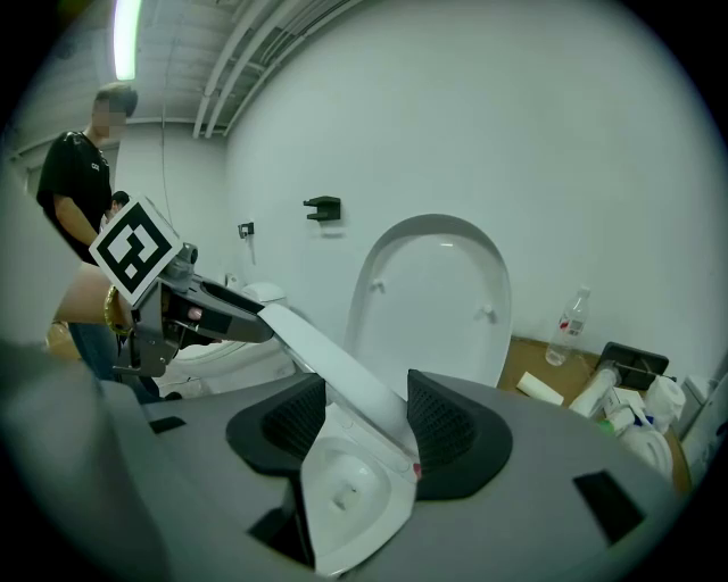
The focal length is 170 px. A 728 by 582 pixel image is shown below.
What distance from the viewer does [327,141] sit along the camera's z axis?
688mm

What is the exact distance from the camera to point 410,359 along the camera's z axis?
1.272 feet

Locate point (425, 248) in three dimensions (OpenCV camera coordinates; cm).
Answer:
(13.4, -9.0, 35.3)

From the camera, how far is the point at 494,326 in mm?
267

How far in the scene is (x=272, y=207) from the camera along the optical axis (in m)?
1.105

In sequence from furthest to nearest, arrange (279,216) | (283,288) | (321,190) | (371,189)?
1. (283,288)
2. (279,216)
3. (321,190)
4. (371,189)

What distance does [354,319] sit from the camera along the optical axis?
460 mm

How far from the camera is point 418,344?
374 mm

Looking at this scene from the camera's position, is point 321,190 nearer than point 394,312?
No

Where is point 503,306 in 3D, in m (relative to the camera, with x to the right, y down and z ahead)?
(0.243, 0.029, 0.251)

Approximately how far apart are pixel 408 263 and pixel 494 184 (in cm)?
37.5

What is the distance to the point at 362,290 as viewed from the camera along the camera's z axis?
44.4cm

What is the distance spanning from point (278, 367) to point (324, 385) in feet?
3.862

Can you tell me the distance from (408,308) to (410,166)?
501 millimetres

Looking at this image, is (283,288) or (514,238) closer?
(514,238)

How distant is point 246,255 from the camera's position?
161.6 cm

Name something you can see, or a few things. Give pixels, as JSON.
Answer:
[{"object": "bowl", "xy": [342, 489]}, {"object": "seat", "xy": [323, 359]}]

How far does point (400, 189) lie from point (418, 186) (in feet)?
0.215
